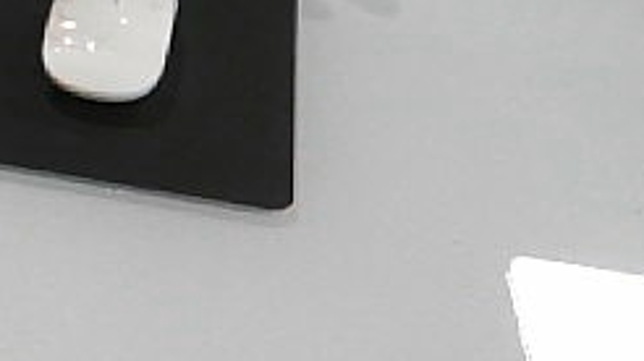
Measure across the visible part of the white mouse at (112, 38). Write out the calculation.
True span: about 5.6 cm
Edge pixels: (48, 24), (166, 50)
Span in pixels = sqrt((166 - 48)^2 + (50 - 24)^2) = 121 px
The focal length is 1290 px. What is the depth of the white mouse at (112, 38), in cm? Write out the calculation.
Distance from the camera = focal length * true span / span in pixels = 1290 * 5.6 / 121 = 59.7 cm
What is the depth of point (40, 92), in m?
0.589
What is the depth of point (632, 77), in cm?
71.3
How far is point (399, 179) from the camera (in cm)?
59.1
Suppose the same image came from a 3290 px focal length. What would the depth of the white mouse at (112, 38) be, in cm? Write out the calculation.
Distance from the camera = focal length * true span / span in pixels = 3290 * 5.6 / 121 = 152.3 cm
